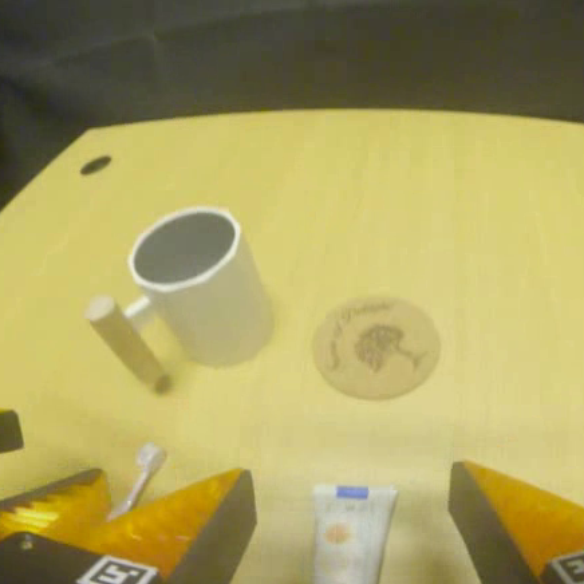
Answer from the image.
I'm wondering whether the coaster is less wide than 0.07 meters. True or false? false
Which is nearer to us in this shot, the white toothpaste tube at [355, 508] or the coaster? the white toothpaste tube
